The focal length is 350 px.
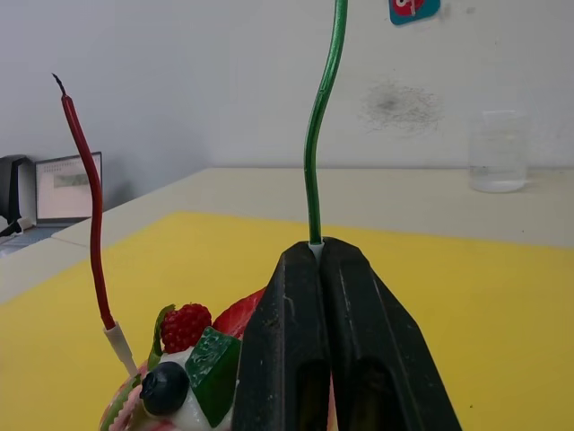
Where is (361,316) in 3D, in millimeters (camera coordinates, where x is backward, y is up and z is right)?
(-64, -18, 13)

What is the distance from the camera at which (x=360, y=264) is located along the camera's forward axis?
3.10 inches

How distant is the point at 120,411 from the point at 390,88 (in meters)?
0.575

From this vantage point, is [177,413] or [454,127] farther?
[454,127]

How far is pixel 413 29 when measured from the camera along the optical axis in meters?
0.515

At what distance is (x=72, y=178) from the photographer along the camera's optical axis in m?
1.082

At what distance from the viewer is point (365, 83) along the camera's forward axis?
588mm

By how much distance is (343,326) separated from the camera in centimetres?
6.4

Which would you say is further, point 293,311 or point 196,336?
point 196,336

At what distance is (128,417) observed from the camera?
98 millimetres

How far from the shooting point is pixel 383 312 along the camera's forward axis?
0.066m

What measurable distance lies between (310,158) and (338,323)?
45mm

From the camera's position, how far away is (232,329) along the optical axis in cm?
11.9

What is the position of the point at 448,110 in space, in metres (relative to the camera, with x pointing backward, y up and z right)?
(-0.526, 0.159, 0.240)

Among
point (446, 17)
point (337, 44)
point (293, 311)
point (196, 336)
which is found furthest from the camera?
point (446, 17)

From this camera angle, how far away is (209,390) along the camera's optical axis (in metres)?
0.096

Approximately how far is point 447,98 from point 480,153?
0.410 feet

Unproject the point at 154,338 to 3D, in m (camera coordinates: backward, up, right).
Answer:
(-0.116, -0.040, -0.044)

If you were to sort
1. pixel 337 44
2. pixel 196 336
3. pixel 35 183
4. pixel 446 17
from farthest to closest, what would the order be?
pixel 35 183 > pixel 446 17 > pixel 196 336 > pixel 337 44

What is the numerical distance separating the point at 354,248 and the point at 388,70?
548 millimetres

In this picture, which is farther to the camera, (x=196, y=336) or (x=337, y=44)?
(x=196, y=336)

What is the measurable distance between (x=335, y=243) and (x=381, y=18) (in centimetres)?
55.9

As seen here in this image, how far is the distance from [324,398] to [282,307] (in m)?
0.017
